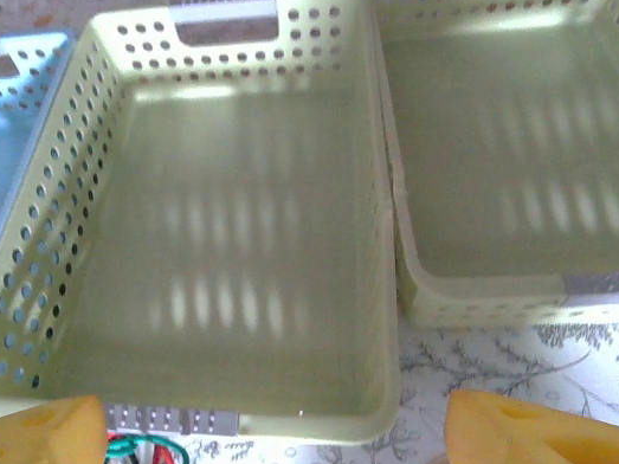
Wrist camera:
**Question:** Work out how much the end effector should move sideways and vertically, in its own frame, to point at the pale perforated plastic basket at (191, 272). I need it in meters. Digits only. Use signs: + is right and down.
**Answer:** -0.053, 0.082

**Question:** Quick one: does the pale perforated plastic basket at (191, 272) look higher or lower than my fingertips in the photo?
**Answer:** higher

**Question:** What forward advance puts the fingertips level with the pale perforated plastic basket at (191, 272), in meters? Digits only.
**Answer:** 0.207

